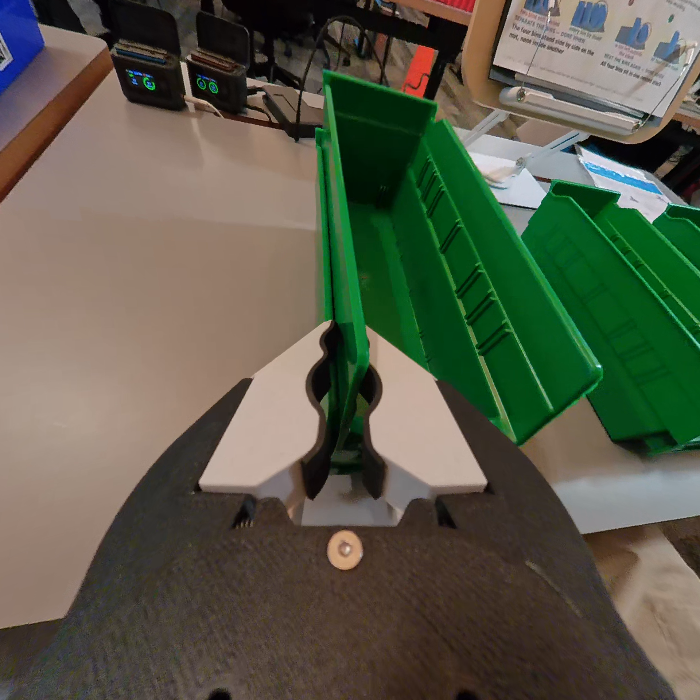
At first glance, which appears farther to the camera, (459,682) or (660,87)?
(660,87)

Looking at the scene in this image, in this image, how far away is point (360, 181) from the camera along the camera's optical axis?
0.309m

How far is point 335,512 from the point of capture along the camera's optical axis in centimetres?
20.3

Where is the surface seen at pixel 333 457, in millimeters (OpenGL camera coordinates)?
(-9, -54, -148)

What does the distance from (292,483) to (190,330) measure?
0.227 meters

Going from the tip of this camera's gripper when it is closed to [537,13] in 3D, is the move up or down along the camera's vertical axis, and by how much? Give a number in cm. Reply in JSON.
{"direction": "up", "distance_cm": 36.0}

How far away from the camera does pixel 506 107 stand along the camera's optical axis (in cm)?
38.1

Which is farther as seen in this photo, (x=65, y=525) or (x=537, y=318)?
(x=65, y=525)

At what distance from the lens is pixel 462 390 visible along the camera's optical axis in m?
0.188

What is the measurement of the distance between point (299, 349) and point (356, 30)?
5.160m

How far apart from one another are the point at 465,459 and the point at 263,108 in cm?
62.5

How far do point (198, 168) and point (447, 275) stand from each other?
0.350 metres

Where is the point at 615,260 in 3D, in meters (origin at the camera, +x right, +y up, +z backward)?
(0.254, 0.086, -0.280)

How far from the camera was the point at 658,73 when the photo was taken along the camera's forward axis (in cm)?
38.2

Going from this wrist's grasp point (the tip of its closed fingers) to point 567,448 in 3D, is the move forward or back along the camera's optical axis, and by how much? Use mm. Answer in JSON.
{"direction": "forward", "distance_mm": 119}

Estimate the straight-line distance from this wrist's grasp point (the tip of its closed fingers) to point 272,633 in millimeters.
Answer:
124

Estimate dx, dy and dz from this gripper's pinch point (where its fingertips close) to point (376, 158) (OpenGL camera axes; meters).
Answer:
(0.026, 0.177, -0.140)

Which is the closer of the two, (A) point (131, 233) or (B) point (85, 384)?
(B) point (85, 384)

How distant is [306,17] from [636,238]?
2279 mm

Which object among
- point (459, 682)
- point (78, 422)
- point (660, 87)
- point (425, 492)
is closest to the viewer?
point (459, 682)

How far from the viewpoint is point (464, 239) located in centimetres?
20.7

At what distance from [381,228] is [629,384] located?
0.278m

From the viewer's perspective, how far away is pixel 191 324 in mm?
254

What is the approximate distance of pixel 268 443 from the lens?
73mm

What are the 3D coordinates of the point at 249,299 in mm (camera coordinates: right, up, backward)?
(-97, 48, -282)

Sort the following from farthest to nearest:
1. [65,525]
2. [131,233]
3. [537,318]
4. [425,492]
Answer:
[131,233], [65,525], [537,318], [425,492]

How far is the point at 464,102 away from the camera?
312.9 cm
